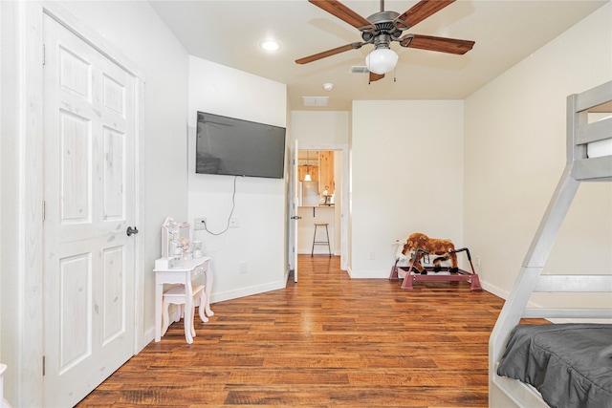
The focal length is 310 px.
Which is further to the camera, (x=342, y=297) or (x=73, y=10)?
(x=342, y=297)

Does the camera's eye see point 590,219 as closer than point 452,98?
Yes

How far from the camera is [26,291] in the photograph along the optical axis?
138cm

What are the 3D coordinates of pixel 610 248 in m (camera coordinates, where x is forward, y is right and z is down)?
(2.45, 2.44, 0.36)

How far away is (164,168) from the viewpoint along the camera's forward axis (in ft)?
9.05

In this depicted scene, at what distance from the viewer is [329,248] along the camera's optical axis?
7098mm

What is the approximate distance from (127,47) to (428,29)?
8.11ft

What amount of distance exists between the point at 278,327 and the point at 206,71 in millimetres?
2803

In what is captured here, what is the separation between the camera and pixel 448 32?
9.13 ft

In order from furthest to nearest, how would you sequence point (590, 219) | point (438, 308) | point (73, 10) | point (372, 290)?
1. point (372, 290)
2. point (438, 308)
3. point (590, 219)
4. point (73, 10)

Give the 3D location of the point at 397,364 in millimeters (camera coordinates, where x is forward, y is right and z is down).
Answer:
(2137, 637, 1121)

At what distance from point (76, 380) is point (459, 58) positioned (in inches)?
166

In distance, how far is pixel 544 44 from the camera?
9.87ft

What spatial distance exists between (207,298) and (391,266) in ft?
9.54

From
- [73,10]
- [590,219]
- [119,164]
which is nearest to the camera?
[73,10]

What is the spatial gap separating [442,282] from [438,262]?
38 cm

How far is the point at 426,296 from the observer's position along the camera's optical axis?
3768 mm

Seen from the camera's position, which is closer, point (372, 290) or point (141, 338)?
point (141, 338)

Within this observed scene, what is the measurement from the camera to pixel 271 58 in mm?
3348

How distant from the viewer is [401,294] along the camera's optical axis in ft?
12.6

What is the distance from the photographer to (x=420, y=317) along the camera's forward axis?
3037 mm

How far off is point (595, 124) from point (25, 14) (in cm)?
247

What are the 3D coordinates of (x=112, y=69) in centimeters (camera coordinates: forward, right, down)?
(200, -127, -88)
